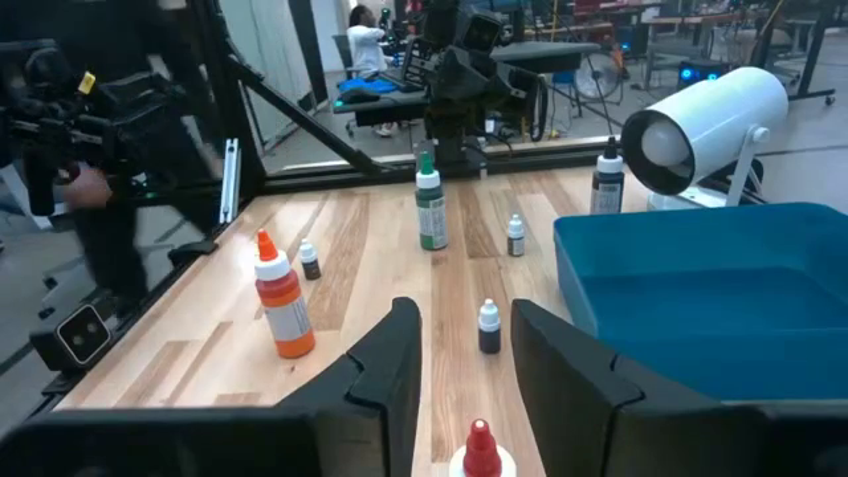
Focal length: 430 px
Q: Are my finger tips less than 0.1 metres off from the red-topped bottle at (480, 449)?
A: Yes.
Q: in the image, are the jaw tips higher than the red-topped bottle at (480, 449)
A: Yes.
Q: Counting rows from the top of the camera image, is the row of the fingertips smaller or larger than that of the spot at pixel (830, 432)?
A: Smaller.
